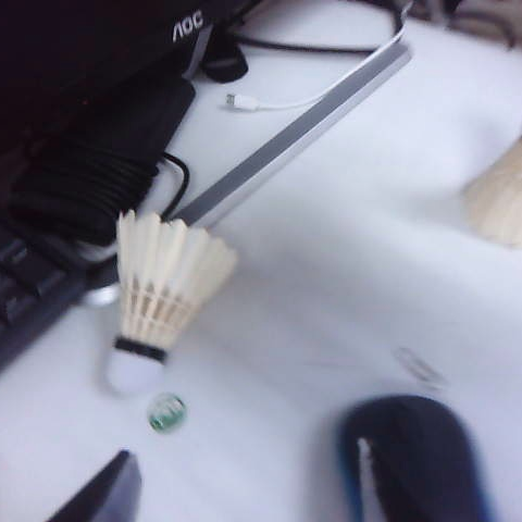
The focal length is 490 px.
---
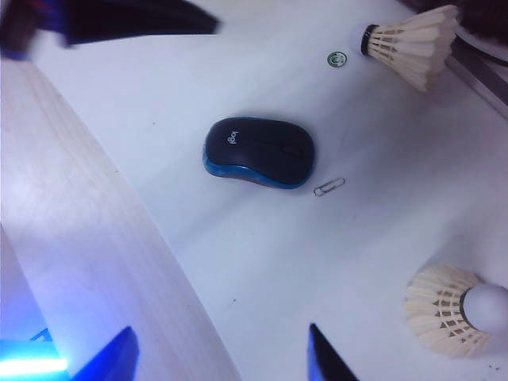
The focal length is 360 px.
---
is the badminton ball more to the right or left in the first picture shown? right
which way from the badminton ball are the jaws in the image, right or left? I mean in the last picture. left
